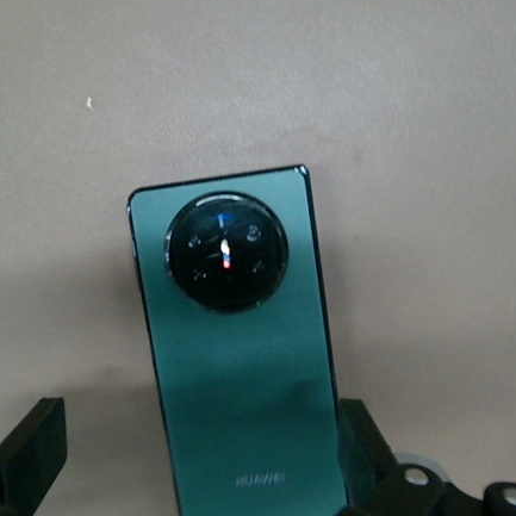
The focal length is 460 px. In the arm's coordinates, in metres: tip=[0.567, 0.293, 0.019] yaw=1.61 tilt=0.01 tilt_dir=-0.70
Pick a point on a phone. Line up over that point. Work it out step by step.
Phone: pixel (235, 337)
Spot straight below the gripper: (205, 389)
Error right in the image ≈ 0.013 m
Error up in the image ≈ 0.021 m
Image right, in the arm's axes = (cos(yaw), sin(yaw)) = (cos(1.61), sin(1.61)) = (-0.039, 0.999)
Image up, in the arm's axes = (-sin(yaw), cos(yaw)) = (-0.999, -0.039)
Move = error right × image right + error up × image up = 0.013 × (-0.039, 0.999) + 0.021 × (-0.999, -0.039) = (-0.021, 0.012) m
Goal = tip + move = (0.567, 0.293) + (-0.021, 0.012) = (0.546, 0.305) m
Length of the move = √((-0.021)² + 0.012²) = 0.024 m
Lined up before moving (within 0.02 m)? 0.024 ≥ 0.02, so no
